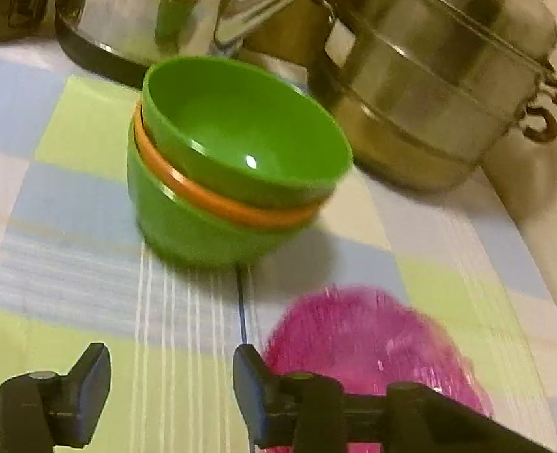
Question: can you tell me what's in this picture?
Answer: a gripper's black fingers over a table with a checked cloth, a stack of green and orange bowls, a shiny pink dish and some metal pots behind.

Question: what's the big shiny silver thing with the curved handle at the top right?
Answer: a metal pot

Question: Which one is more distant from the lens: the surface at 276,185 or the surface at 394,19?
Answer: The surface at 394,19.

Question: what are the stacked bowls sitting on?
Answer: a checked tablecloth

